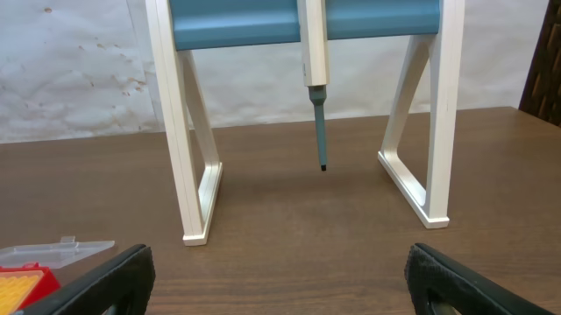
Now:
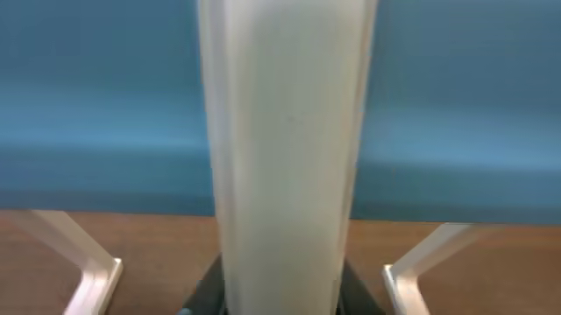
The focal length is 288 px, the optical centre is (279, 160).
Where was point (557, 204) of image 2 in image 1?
[393, 22]
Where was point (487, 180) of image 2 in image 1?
[370, 16]
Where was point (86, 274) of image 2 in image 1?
[206, 163]
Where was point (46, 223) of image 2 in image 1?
[205, 111]
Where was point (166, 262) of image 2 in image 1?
[249, 163]
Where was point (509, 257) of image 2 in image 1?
[469, 145]
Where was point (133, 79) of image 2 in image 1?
[278, 0]
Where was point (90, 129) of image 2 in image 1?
[268, 13]
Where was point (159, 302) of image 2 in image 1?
[250, 177]
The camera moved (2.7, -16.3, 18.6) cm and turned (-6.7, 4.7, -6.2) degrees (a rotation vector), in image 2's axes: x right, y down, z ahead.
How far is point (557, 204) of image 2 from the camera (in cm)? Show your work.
Match in image 1: (393, 22)
Lens distortion: small
Without the rotation = (393, 22) rotated by (6.7, -4.7, 6.2) degrees = (389, -4)
Parallax in y = -4 - 204 = -208 px
Pixels from centre = -4 - 160 = -164 px
Depth = (focal length * move down - pixels from centre * move ahead) / parallax = (288 * (-16.3) - (-164) * 18.6) / (-208) = (-4694.4 - (-3050.4)) / (-208) = -1644 / (-208) = 7.9 cm
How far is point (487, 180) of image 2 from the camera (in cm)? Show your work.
Match in image 1: (370, 16)
Lens distortion: small
Without the rotation = (370, 16) rotated by (6.7, -4.7, 6.2) degrees = (367, -14)
Parallax in y = -14 - 180 = -194 px
Pixels from centre = -14 - 160 = -174 px
Depth = (focal length * move down - pixels from centre * move ahead) / parallax = (288 * (-16.3) - (-174) * 18.6) / (-194) = (-4694.4 - (-3236.4)) / (-194) = -1458 / (-194) = 7.5 cm
